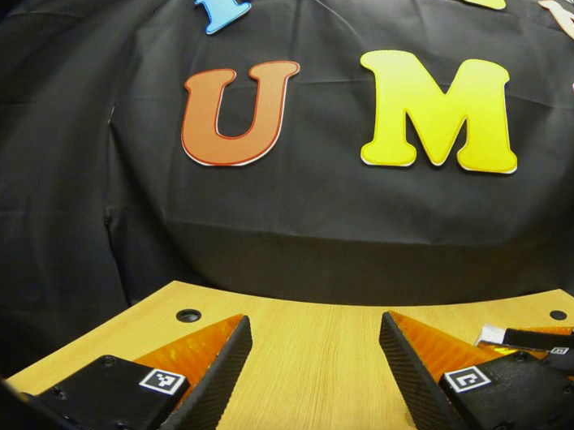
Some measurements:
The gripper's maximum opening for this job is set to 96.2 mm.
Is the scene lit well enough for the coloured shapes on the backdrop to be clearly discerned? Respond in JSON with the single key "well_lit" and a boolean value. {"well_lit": true}
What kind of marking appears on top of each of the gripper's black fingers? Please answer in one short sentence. Each finger bears a square black-and-white fiducial marker.
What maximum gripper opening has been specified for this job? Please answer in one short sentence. The maximum gripper opening is set to 96.2 mm.
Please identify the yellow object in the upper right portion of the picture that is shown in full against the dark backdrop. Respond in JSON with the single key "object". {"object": "letter M"}
Does the gap between the lens and pixel (x=473, y=179) exceed 860 millimeters? Reply YES or NO. NO
Tell me which of pixel (x=338, y=402) and the light wooden bench at pixel (x=314, y=335) is more distant from the lens. The light wooden bench at pixel (x=314, y=335)
